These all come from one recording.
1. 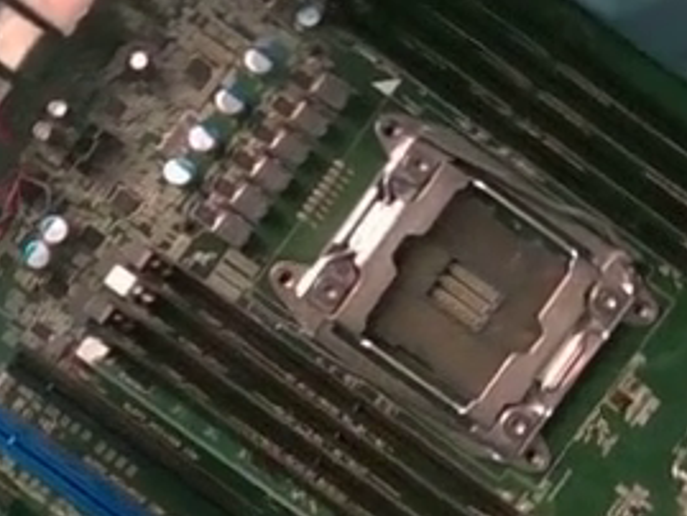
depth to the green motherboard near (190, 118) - 307 mm
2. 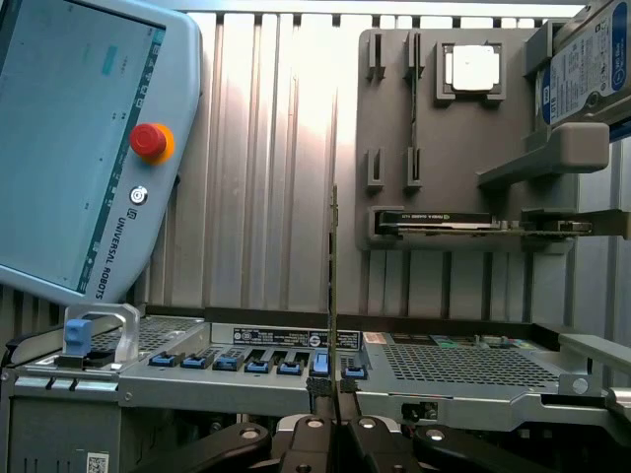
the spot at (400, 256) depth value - 384 mm
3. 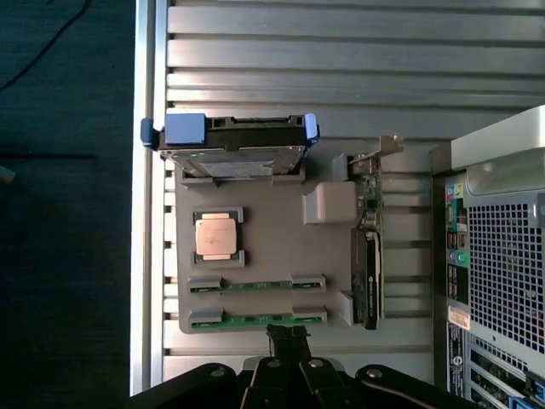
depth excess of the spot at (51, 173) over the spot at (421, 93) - 848 mm
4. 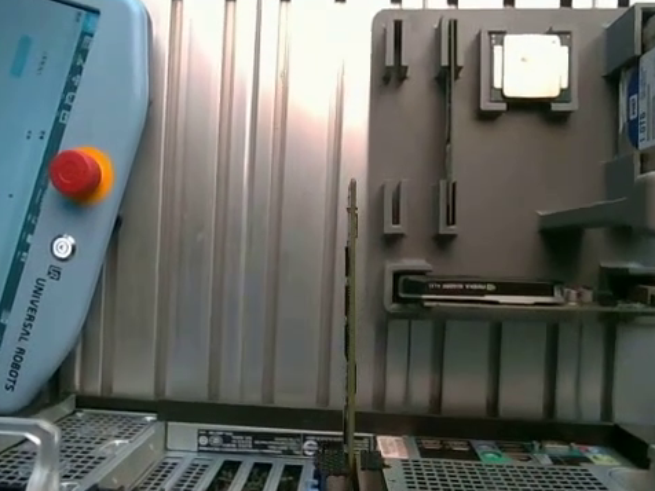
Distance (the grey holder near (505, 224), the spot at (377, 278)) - 96 mm
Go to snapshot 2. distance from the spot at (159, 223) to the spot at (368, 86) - 240 mm
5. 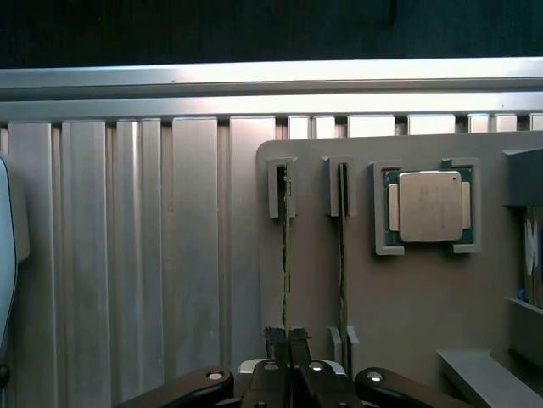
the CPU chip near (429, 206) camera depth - 201 mm
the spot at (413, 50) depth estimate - 1067 mm
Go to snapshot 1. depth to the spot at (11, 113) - 301 mm
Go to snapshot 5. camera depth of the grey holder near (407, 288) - 217 mm
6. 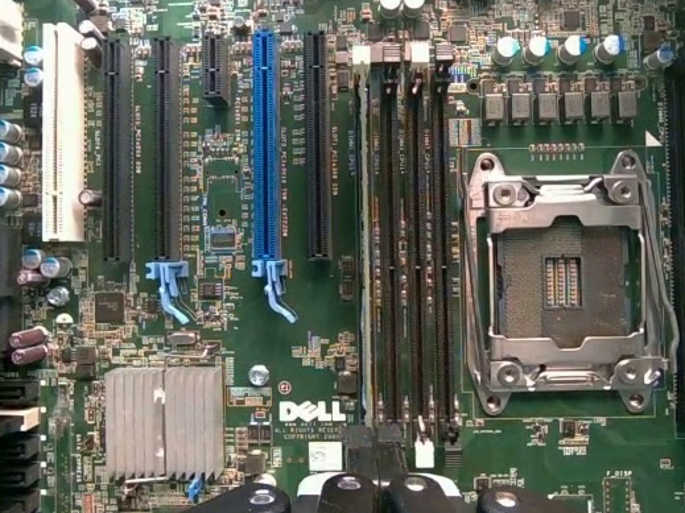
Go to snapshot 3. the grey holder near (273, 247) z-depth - 372 mm
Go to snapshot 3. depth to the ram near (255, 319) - 359 mm
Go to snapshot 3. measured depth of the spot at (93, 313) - 1209 mm
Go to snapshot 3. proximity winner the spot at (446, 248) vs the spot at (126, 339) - the spot at (446, 248)
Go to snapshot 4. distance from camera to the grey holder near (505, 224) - 374 mm
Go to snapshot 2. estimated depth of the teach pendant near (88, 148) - 366 mm
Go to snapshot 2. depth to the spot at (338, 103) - 387 mm
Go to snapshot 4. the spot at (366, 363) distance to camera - 381 mm
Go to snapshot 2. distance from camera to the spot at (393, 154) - 376 mm
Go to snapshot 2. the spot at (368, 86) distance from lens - 380 mm
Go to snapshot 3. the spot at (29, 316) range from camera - 1209 mm
